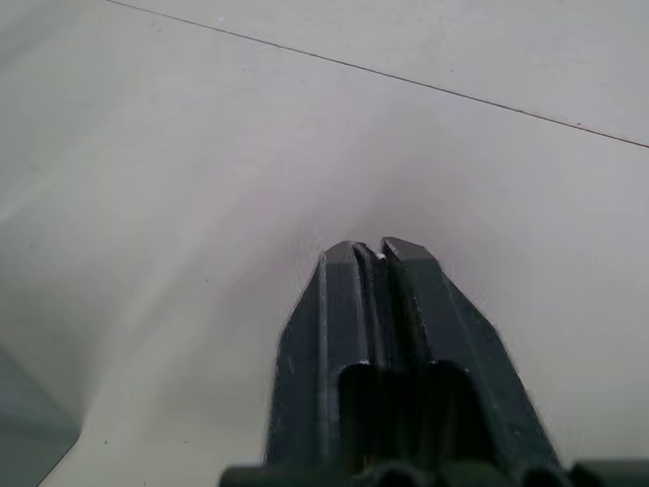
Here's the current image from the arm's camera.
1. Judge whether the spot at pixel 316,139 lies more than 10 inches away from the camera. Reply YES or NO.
NO
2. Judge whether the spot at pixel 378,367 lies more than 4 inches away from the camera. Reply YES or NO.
NO
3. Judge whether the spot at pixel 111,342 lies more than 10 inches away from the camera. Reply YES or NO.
NO
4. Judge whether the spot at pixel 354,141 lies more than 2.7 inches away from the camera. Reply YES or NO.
YES
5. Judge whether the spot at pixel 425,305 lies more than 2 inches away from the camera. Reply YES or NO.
YES
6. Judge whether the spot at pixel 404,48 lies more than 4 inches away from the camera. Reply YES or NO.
YES
